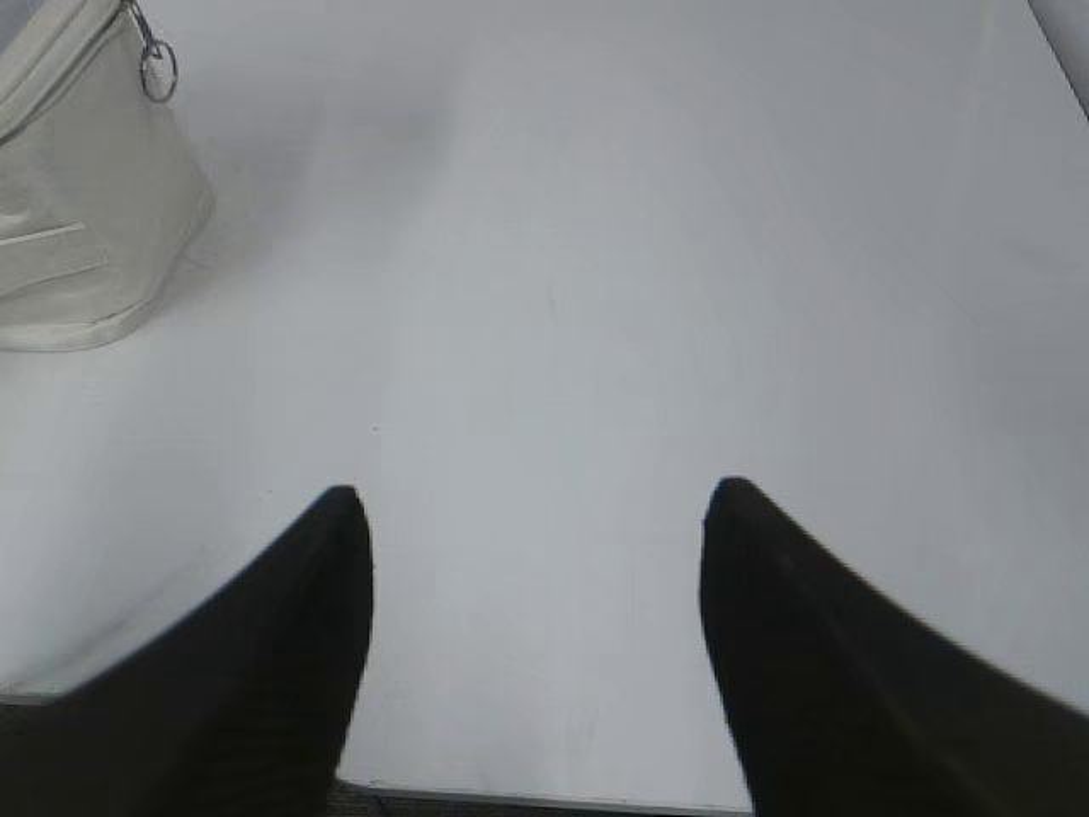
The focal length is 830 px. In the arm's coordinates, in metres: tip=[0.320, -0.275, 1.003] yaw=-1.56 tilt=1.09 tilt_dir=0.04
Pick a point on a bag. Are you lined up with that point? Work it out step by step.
Bag: at (85, 189)
Where the gripper would land if lowered straight down: below the image
Offset right in the image: about -0.193 m
Offset up in the image: about 0.232 m
Image right, in the arm's axes = (cos(yaw), sin(yaw)) = (cos(-1.56), sin(-1.56)) = (0.011, -1.000)
Image up, in the arm's axes = (-sin(yaw), cos(yaw)) = (1.000, 0.011)
Move = offset right * image right + offset up * image up = -0.193 * (0.011, -1.000) + 0.232 * (1.000, 0.011) = (0.230, 0.196) m
Target = tip + move = (0.320, -0.275) + (0.230, 0.196) = (0.550, -0.079) m
Distance to move = sqrt(0.230^2 + 0.196^2) = 0.302 m
Lined up (within 0.02 m)? 0.302 >= 0.02, so no
